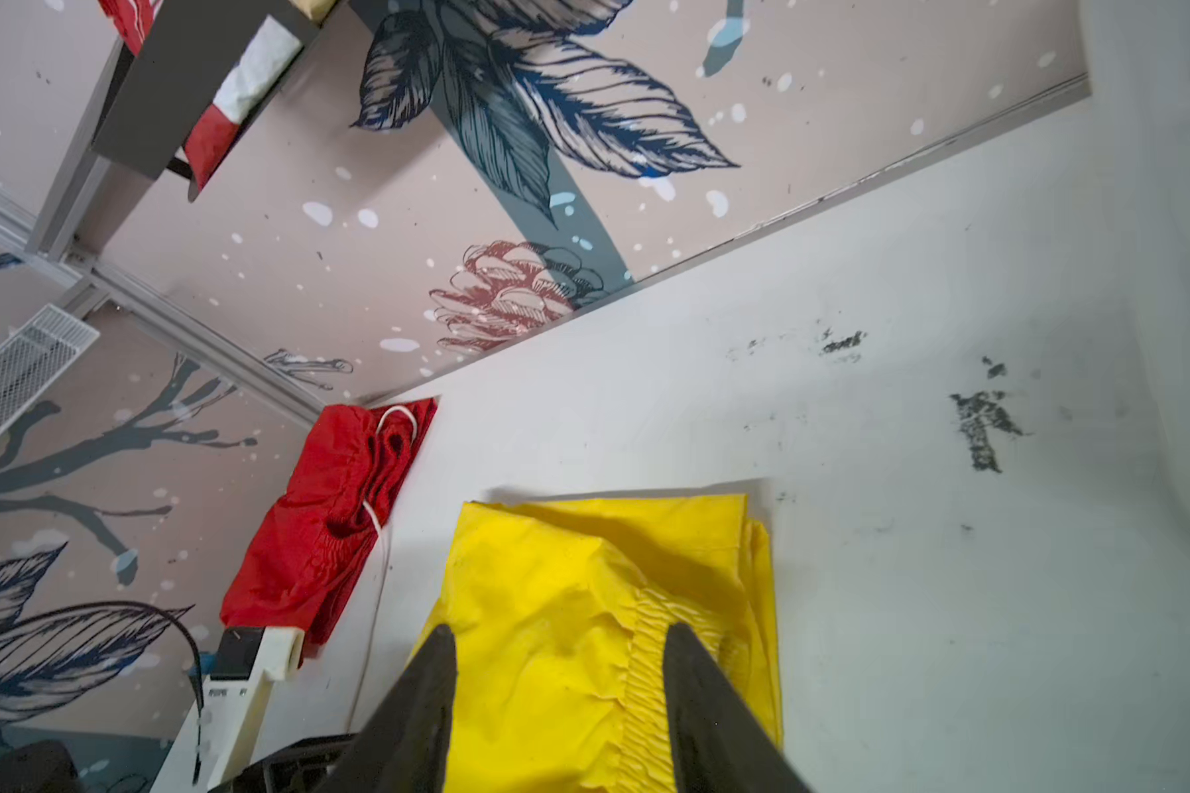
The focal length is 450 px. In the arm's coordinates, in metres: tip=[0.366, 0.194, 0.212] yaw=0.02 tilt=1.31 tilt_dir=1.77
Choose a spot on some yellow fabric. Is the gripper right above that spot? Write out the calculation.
Yellow fabric: at (569, 581)
Where the gripper would land: (787, 766)
Gap right in the image ≈ -0.107 m
Gap up in the image ≈ 0.103 m
Image right, in the arm's axes = (cos(yaw), sin(yaw)) = (cos(0.02), sin(0.02)) = (1.000, 0.020)
Image up, in the arm's axes = (-sin(yaw), cos(yaw)) = (-0.020, 1.000)
Move = gap right · image right + gap up · image up = -0.107 · (1.000, 0.020) + 0.103 · (-0.020, 1.000) = (-0.109, 0.101) m
Goal = tip + move = (0.366, 0.194) + (-0.109, 0.101) = (0.257, 0.295) m
Length of the move = √((-0.109)² + 0.101²) = 0.149 m
Lined up (within 0.02 m)? 0.149 ≥ 0.02, so no
